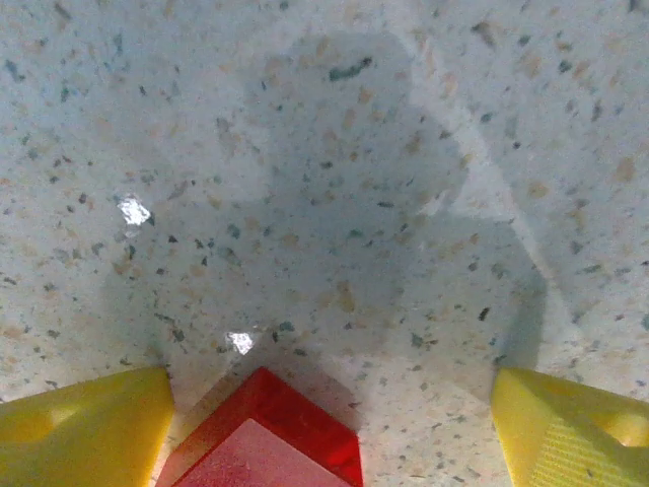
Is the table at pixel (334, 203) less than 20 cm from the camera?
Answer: yep
